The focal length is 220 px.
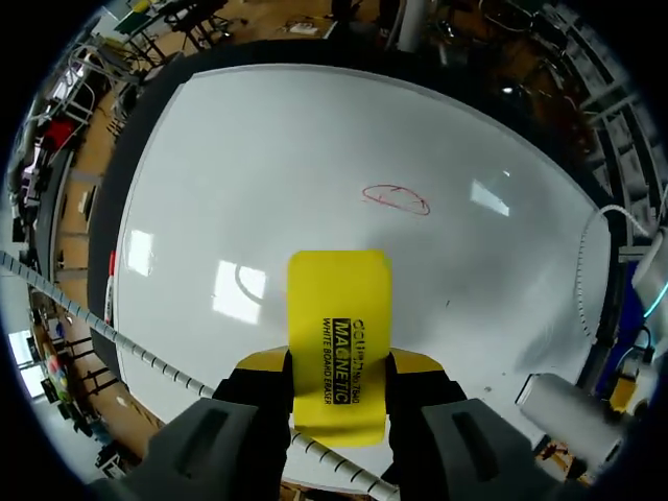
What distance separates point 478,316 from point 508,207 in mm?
129

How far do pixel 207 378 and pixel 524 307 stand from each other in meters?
0.394

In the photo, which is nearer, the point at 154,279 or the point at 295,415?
the point at 295,415

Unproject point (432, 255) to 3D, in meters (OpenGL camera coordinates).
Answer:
(0.088, 0.000, -0.196)

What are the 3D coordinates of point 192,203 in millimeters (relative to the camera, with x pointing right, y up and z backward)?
(-167, 60, -205)

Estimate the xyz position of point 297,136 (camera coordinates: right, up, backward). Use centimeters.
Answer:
(-4.3, 12.4, -20.2)

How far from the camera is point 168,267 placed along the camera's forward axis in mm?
204

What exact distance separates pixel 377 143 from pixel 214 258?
0.668ft

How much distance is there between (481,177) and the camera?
7.64 inches

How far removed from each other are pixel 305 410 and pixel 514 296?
9.53 inches

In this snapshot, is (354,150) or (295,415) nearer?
(295,415)

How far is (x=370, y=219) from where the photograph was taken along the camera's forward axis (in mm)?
198

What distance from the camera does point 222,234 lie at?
0.665 feet

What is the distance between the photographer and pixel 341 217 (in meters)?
0.199

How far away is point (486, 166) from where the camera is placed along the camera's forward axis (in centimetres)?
19.4

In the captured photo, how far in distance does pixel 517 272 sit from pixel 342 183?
0.719 feet

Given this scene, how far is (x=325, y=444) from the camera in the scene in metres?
0.089

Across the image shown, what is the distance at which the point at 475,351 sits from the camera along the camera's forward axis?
193 millimetres

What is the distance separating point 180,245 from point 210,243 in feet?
0.154

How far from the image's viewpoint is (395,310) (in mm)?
197
